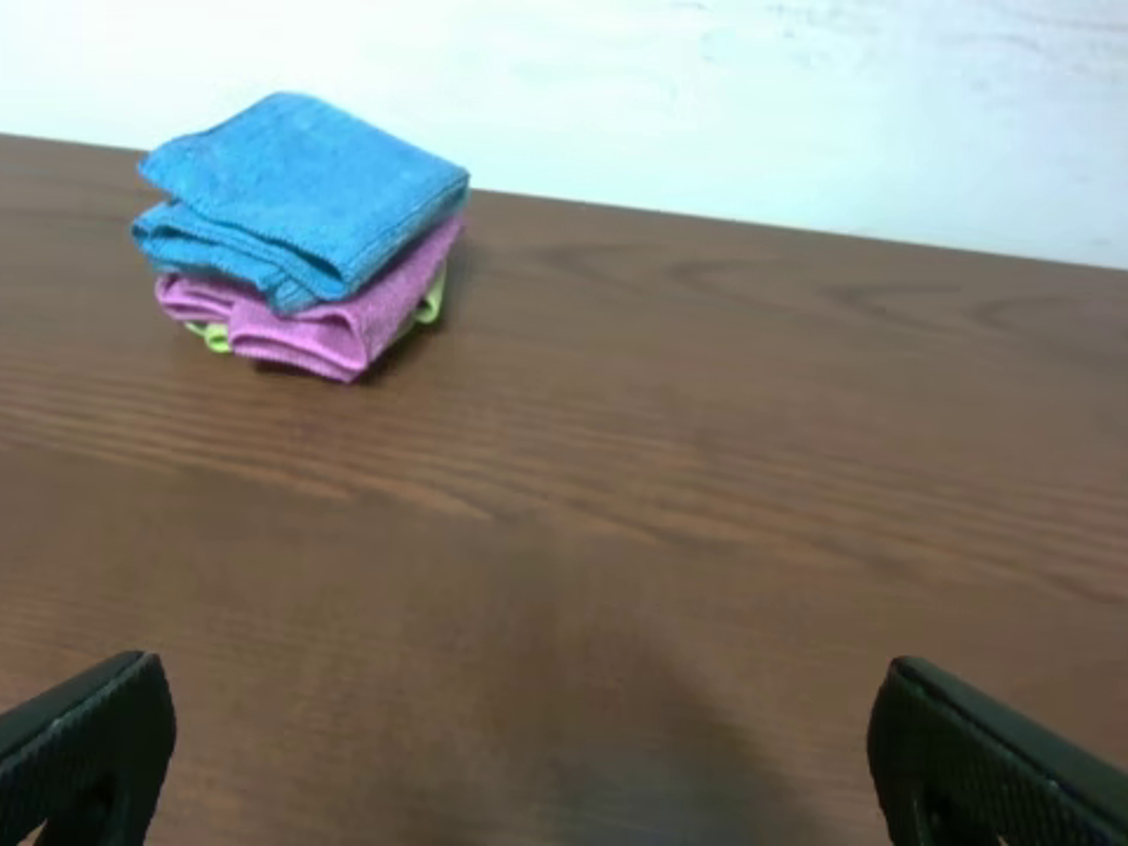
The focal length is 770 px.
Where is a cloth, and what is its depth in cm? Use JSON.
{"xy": [304, 191], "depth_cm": 37.6}
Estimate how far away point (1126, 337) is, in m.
0.498
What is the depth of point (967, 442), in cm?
39.6
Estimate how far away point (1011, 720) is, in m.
0.075
